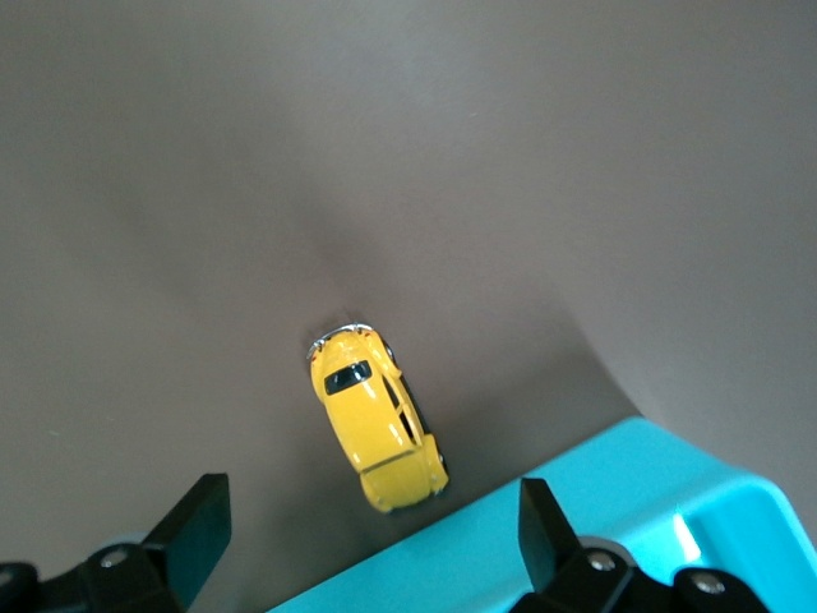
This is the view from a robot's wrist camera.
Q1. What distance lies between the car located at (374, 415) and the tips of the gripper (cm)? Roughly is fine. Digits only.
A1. 10

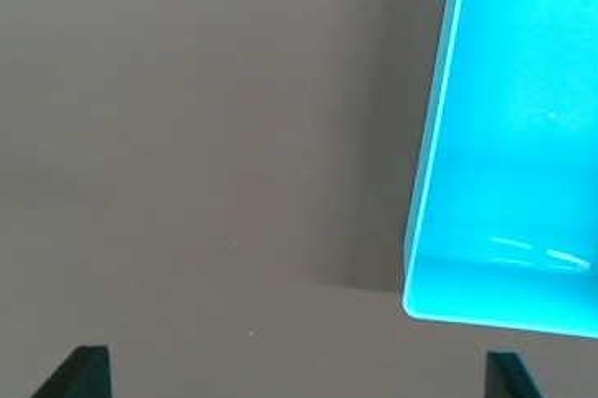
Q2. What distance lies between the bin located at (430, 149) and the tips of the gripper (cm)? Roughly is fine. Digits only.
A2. 35

